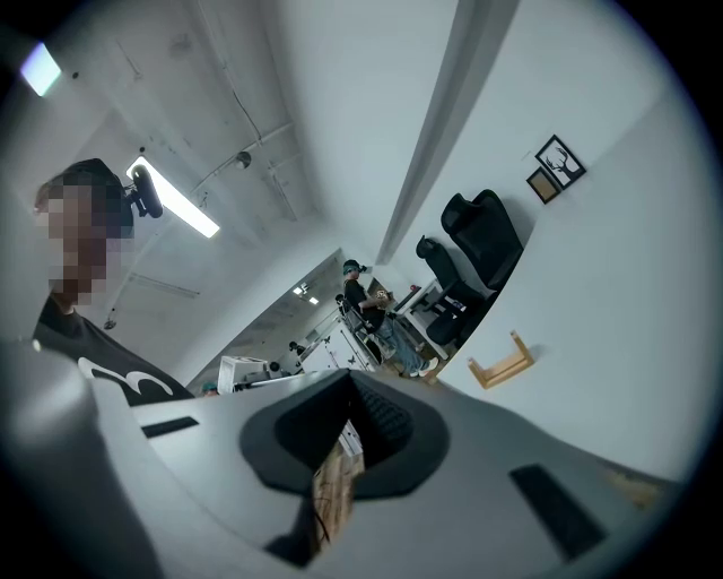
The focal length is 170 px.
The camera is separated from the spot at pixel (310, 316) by 3.7 m.
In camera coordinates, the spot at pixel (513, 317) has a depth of 0.3 m.
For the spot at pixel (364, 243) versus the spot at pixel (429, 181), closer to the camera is the spot at pixel (429, 181).
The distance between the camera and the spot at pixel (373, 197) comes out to 1.3 m.
